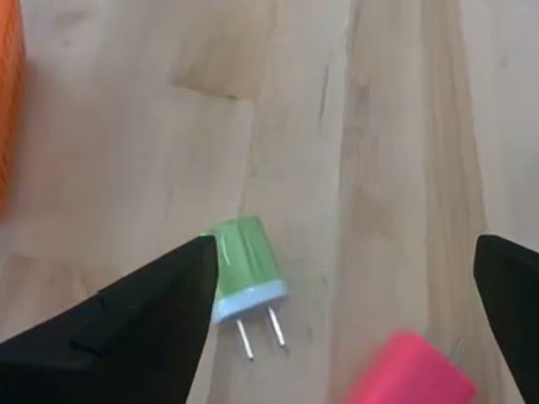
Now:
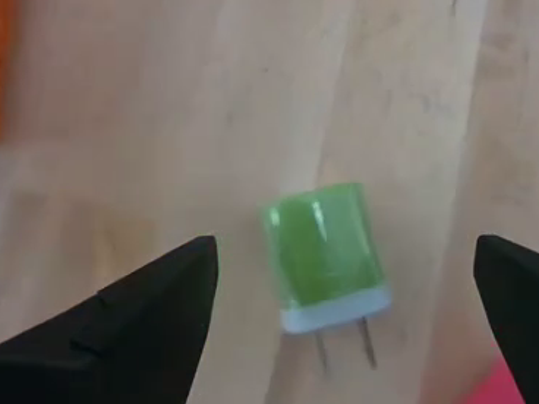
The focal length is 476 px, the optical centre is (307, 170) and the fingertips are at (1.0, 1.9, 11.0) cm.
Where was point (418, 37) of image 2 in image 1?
[299, 132]
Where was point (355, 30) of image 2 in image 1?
[256, 130]
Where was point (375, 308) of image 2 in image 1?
[276, 295]
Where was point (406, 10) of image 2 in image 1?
[289, 116]
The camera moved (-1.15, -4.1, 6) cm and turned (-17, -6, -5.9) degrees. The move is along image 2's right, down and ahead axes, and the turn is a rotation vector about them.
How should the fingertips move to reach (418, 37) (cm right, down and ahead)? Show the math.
Match in image 1: (299, 132)
Lens distortion: small
Corrected for the turn = (299, 132) rotated by (17, 6, 5.9) degrees = (362, -16)
Disparity in x = 362 - 418 = -56 px
Pixels from centre = 362 - 307 = 55 px
Depth = (focal length * move right - pixels from centre * move ahead) / disparity = (476 * (-1.15) - 55 * 6) / (-56) = (-547.4 - 330) / (-56) = -877.4 / (-56) = 15.7 cm
Right of the camera = (x - centre x) * depth / focal length = (418 - 307) * 15.7 / 476 = 3.7 cm
Down from the camera = (y - centre y) * depth / focal length = (37 - 170) * 15.7 / 476 = -4.4 cm
Offset = (right, down, depth) - fingertips = (3.7, -4.4, 15.7) - (1.0, 1.9, 11.0) = (2.7, -6.3, 4.7) cm
Would closing now pinch that exact spot? no
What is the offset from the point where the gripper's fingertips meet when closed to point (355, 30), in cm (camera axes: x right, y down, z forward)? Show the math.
Match in image 1: (256, 130)
Lens distortion: small
Corrected for the turn = (256, 130) rotated by (17, 6, 5.9) degrees = (317, -23)
Disparity in y = -23 - 30 = -53 px
Pixels from centre = -23 - 170 = -193 px
Depth = (focal length * move down - pixels from centre * move ahead) / disparity = (476 * (-4.1) - (-193) * 6) / (-53) = (-1951.6 - (-1158)) / (-53) = -793.6 / (-53) = 15.0 cm
Right of the camera = (x - centre x) * depth / focal length = (355 - 307) * 15.0 / 476 = 1.5 cm
Down from the camera = (y - centre y) * depth / focal length = (30 - 170) * 15.0 / 476 = -4.4 cm
Offset = (right, down, depth) - fingertips = (1.5, -4.4, 15.0) - (1.0, 1.9, 11.0) = (0.5, -6.3, 4.0) cm
Would closing now pinch that exact spot? no
